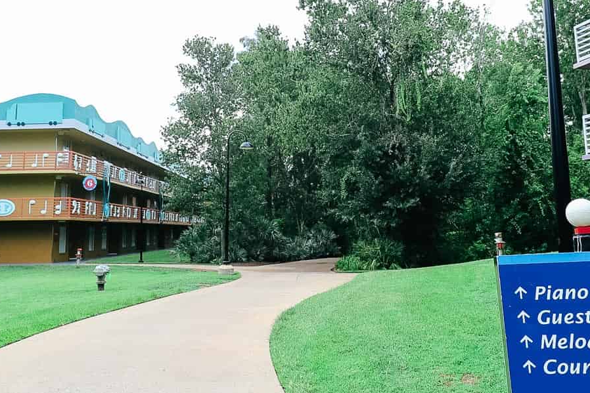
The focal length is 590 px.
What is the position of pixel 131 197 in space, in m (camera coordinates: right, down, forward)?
(-13.77, -0.04, 49.11)

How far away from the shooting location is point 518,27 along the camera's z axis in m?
37.5

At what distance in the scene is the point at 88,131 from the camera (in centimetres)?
3510

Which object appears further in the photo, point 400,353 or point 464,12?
point 464,12

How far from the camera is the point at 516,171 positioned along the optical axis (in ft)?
97.7

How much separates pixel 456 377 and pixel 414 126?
69.9ft

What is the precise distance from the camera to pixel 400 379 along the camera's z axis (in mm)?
6509

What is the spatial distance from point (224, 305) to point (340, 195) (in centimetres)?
1454

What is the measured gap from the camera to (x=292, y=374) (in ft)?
23.1

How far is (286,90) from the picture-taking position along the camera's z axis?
35.4m

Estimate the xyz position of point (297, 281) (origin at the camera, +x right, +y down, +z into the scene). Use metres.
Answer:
(0.06, 2.80, 20.37)

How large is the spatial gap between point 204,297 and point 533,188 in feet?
65.6

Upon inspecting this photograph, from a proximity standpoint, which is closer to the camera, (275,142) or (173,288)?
(173,288)

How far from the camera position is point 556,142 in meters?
5.66

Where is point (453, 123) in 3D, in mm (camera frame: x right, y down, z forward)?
(7145, -3379, 26919)

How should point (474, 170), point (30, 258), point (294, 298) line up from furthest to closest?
point (30, 258) → point (474, 170) → point (294, 298)

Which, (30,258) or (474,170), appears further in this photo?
(30,258)

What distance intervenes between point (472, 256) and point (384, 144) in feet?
32.5

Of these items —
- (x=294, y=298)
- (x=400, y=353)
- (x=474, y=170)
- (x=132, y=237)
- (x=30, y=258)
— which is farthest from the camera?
(x=132, y=237)

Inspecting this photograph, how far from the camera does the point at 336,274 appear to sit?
23.6m

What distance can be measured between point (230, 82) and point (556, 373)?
3407 centimetres

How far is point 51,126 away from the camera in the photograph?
32.8 m

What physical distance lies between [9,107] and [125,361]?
99.9ft
